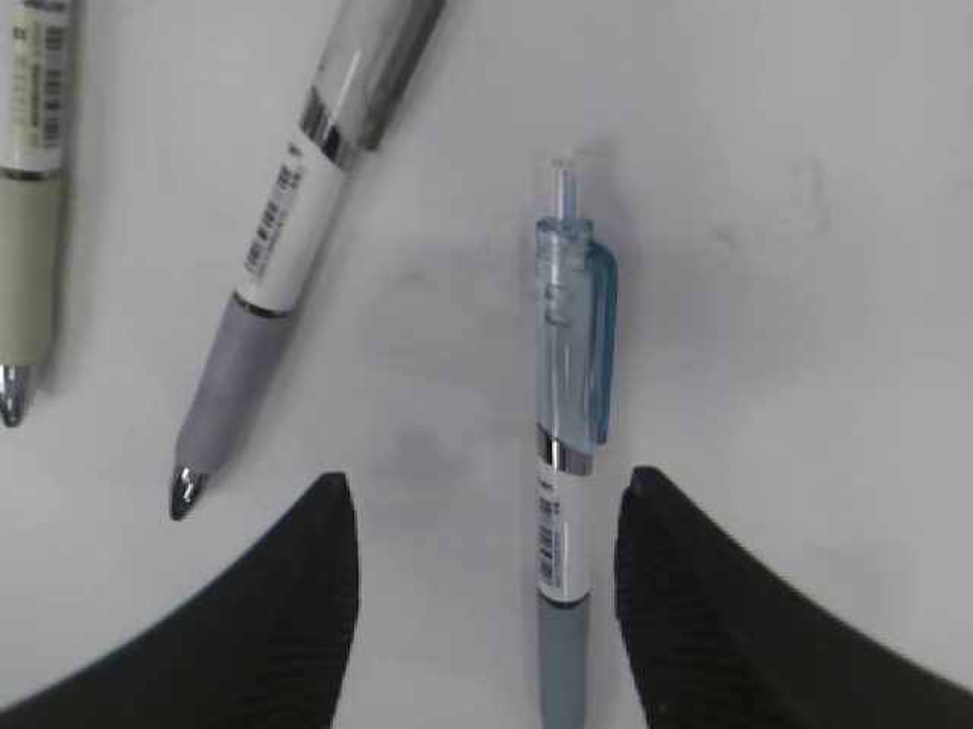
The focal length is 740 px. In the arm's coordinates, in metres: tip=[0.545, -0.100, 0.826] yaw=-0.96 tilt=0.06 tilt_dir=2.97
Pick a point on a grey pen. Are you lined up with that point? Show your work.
Grey pen: pixel (380, 37)
Spot straight below the gripper: (486, 373)
Error right in the picture ≈ -0.019 m
Error up in the picture ≈ 0.066 m
Picture right, in the arm's axes = (cos(yaw), sin(yaw)) = (cos(-0.96), sin(-0.96)) = (0.574, -0.819)
Picture up, in the arm's axes = (-sin(yaw), cos(yaw)) = (0.819, 0.574)
Move = error right * picture right + error up * picture up = -0.019 * (0.574, -0.819) + 0.066 * (0.819, 0.574) = (0.043, 0.053) m
Target = tip + move = (0.545, -0.100) + (0.043, 0.053) = (0.588, -0.047) m
Distance to move = sqrt(0.043^2 + 0.053^2) = 0.068 m
Lined up (within 0.02 m)? 0.068 >= 0.02, so no
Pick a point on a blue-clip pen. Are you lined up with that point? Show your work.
Blue-clip pen: pixel (575, 266)
Spot straight below the gripper: (486, 373)
Error right in the picture ≈ 0.016 m
Error up in the picture ≈ 0.025 m
Picture right, in the arm's axes = (cos(yaw), sin(yaw)) = (cos(-0.96), sin(-0.96)) = (0.574, -0.819)
Picture up, in the arm's axes = (-sin(yaw), cos(yaw)) = (0.819, 0.574)
Move = error right * picture right + error up * picture up = 0.016 * (0.574, -0.819) + 0.025 * (0.819, 0.574) = (0.030, 0.001) m
Target = tip + move = (0.545, -0.100) + (0.030, 0.001) = (0.575, -0.099) m
Distance to move = sqrt(0.030^2 + 0.001^2) = 0.030 m
Lined up (within 0.02 m)? 0.030 >= 0.02, so no
